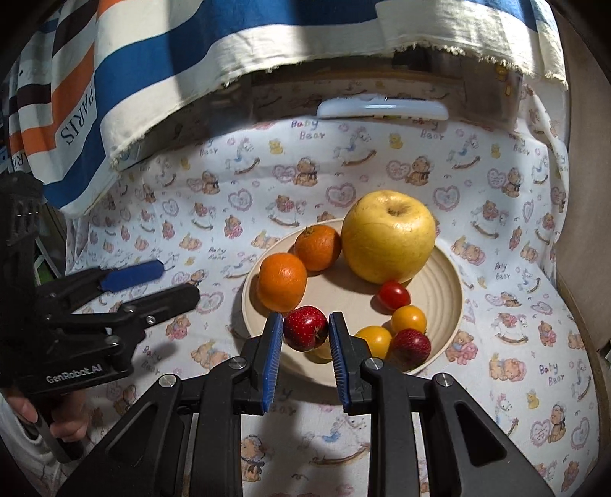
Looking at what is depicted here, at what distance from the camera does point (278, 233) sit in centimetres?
30.7

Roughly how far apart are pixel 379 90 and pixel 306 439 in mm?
414

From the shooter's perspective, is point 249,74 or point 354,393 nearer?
point 354,393

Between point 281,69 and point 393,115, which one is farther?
point 281,69

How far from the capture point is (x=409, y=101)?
7.01 inches

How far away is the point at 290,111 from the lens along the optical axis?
11.40 inches

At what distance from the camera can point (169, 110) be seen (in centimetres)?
18.4

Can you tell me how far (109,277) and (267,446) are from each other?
16.9 centimetres

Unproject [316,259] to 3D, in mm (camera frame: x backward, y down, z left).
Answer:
(-221, 1, -10)

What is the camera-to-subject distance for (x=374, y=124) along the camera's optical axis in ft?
0.68

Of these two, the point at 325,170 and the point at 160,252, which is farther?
the point at 160,252

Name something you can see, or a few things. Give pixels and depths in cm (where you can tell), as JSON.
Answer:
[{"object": "big yellow apple", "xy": [390, 237], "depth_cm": 17.3}, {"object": "strawberry", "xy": [410, 346], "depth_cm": 13.0}, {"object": "red cherry tomato", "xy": [393, 293], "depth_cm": 18.0}, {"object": "striped cloth", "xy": [152, 77]}, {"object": "beige plate", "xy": [452, 290], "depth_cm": 17.7}]

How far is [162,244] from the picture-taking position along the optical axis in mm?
346

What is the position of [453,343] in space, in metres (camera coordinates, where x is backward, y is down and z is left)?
(-0.155, 0.070, -0.121)

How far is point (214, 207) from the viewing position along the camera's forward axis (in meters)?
0.31

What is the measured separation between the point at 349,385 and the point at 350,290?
5.79 inches

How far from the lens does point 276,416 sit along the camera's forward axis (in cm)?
13.7

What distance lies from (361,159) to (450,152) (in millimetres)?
106
